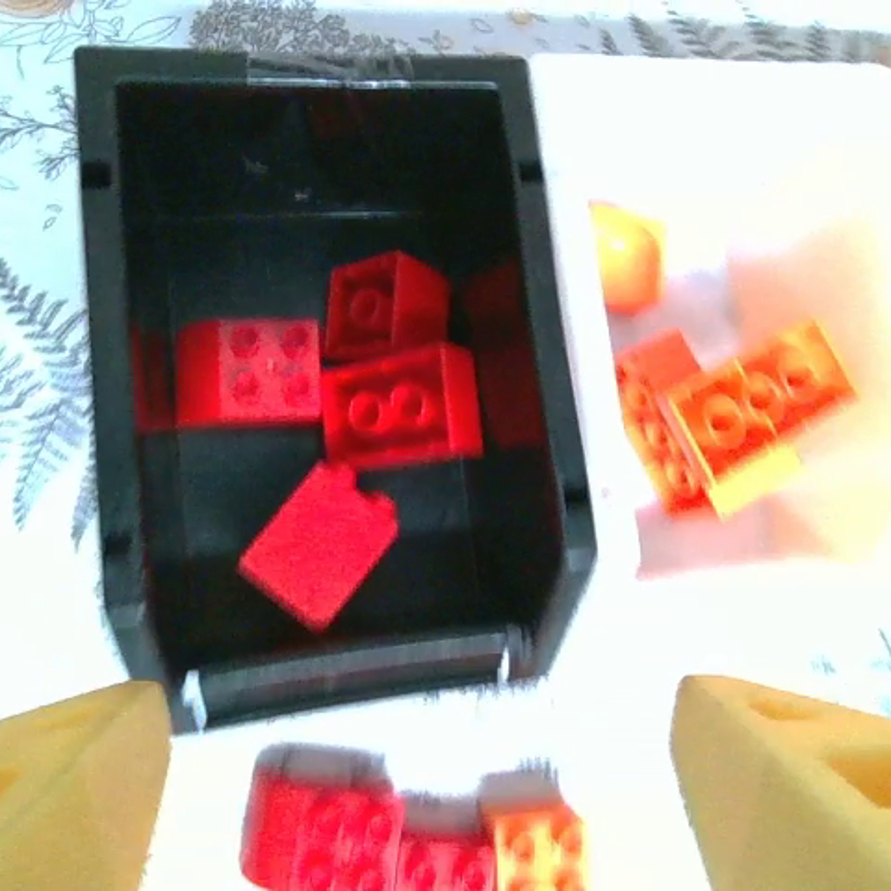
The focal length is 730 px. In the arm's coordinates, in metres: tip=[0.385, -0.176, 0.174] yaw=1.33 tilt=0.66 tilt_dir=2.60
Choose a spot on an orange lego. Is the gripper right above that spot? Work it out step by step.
Orange lego: at (539, 839)
Spot straight below the gripper: (330, 637)
Offset right in the image ≈ 0.069 m
Offset up in the image ≈ -0.068 m
Image right, in the arm's axes = (cos(yaw), sin(yaw)) = (cos(1.33), sin(1.33)) = (0.238, 0.971)
Image up, in the arm's axes = (-sin(yaw), cos(yaw)) = (-0.971, 0.238)
Move = offset right × image right + offset up × image up = 0.069 × (0.238, 0.971) + (-0.068) × (-0.971, 0.238) = (0.082, 0.051) m
Goal = tip + move = (0.385, -0.176) + (0.082, 0.051) = (0.467, -0.125) m
Length of the move = √(0.082² + 0.051²) = 0.097 m
Lined up (within 0.02 m)? 0.097 ≥ 0.02, so no
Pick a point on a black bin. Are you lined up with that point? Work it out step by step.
Black bin: at (242, 175)
Spot straight below the gripper: (330, 637)
Offset right in the image ≈ -0.028 m
Offset up in the image ≈ 0.142 m
Image right, in the arm's axes = (cos(yaw), sin(yaw)) = (cos(1.33), sin(1.33)) = (0.238, 0.971)
Image up, in the arm's axes = (-sin(yaw), cos(yaw)) = (-0.971, 0.238)
Move = offset right × image right + offset up × image up = -0.028 × (0.238, 0.971) + 0.142 × (-0.971, 0.238) = (-0.145, 0.007) m
Goal = tip + move = (0.385, -0.176) + (-0.145, 0.007) = (0.240, -0.169) m
Length of the move = √((-0.145)² + 0.007²) = 0.145 m
Lined up (within 0.02 m)? 0.145 ≥ 0.02, so no
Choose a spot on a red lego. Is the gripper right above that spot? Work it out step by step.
Red lego: at (398, 409)
Spot straight below the gripper: (330, 637)
Offset right in the image ≈ 0.022 m
Offset up in the image ≈ 0.067 m
Image right, in the arm's axes = (cos(yaw), sin(yaw)) = (cos(1.33), sin(1.33)) = (0.238, 0.971)
Image up, in the arm's axes = (-sin(yaw), cos(yaw)) = (-0.971, 0.238)
Move = offset right × image right + offset up × image up = 0.022 × (0.238, 0.971) + 0.067 × (-0.971, 0.238) = (-0.060, 0.037) m
Goal = tip + move = (0.385, -0.176) + (-0.060, 0.037) = (0.325, -0.139) m
Length of the move = √((-0.060)² + 0.037²) = 0.070 m
Lined up (within 0.02 m)? 0.070 ≥ 0.02, so no
